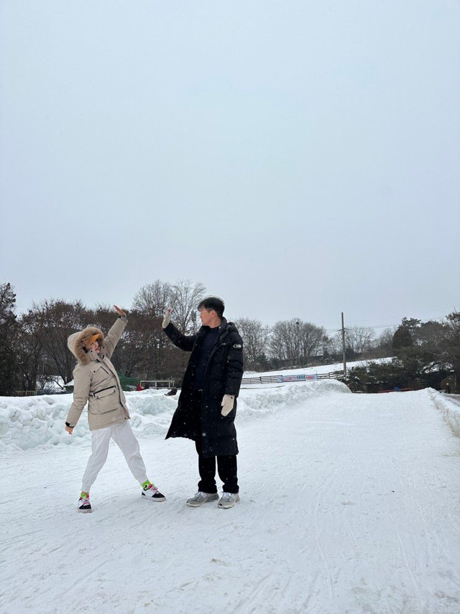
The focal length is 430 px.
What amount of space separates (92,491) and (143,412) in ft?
18.3

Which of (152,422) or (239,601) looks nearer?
(239,601)

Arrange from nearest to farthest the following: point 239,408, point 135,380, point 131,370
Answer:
point 239,408 → point 135,380 → point 131,370

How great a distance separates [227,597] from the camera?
7.39 ft

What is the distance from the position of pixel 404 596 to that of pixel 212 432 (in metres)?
2.03

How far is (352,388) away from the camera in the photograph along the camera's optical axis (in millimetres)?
35562

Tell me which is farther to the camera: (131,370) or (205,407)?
(131,370)

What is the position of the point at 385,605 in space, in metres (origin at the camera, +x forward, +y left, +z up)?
(2.16, -0.78, -1.49)

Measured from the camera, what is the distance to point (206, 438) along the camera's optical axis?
3.93 metres

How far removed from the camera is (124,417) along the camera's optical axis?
4.02 meters

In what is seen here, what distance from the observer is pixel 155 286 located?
51.9m

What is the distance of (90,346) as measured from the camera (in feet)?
13.3

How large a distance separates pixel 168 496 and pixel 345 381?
34.2 m

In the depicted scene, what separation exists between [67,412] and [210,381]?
200 inches

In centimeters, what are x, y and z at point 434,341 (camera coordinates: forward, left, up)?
(3519, -1663, -282)

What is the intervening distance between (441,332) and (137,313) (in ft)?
89.6

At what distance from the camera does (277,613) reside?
2.12m

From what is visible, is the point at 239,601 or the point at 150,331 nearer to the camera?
the point at 239,601

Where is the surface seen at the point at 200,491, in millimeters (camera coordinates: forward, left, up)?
(4043, 278, -1719)

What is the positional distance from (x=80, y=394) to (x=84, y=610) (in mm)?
1993

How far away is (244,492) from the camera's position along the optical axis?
14.1ft

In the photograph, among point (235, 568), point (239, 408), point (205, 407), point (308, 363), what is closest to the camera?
point (235, 568)

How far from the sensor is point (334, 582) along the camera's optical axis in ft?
7.86
